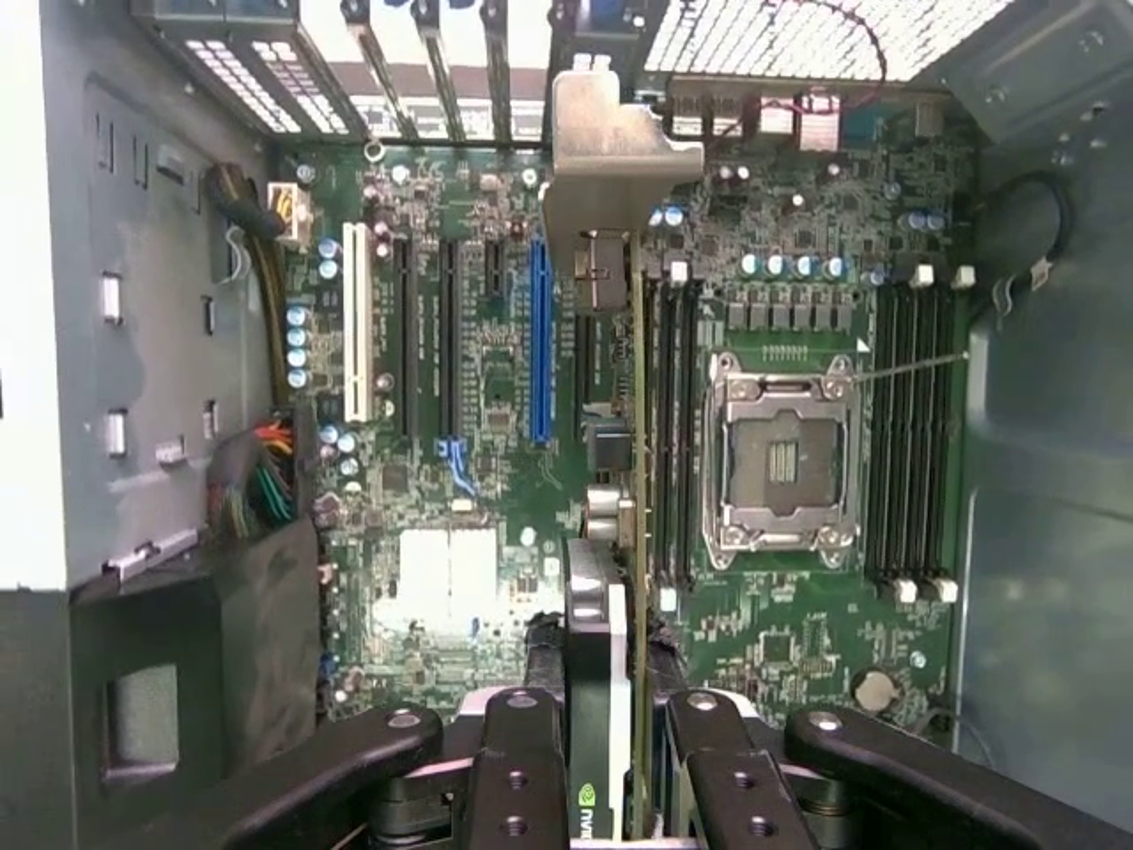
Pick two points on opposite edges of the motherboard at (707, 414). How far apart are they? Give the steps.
True size ≈ 30.3 cm
Endpoints: (318, 411), (959, 417)
Size in the image = √((959 − 318)² + (417 − 411)²) = 641 px
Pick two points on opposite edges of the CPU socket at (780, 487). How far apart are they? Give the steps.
True size ≈ 8.2 cm
Endpoints: (780, 376), (780, 549)
Size in the image = 549 − 376 = 173 px
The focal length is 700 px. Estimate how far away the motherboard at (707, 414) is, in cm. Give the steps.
Distance = focal length × true size ÷ size in the image = 700 × 30.3 ÷ 641 = 33.1 cm
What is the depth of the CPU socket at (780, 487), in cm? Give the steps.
Distance = focal length × true size ÷ size in the image = 700 × 8.2 ÷ 173 = 33.2 cm
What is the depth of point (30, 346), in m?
0.171
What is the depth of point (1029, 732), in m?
0.292
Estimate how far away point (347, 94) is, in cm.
26.0
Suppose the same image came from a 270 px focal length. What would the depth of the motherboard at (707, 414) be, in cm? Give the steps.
Distance = focal length × true size ÷ size in the image = 270 × 30.3 ÷ 641 = 12.8 cm
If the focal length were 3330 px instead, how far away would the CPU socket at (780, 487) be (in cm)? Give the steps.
Distance = focal length × true size ÷ size in the image = 3330 × 8.2 ÷ 173 = 157.8 cm
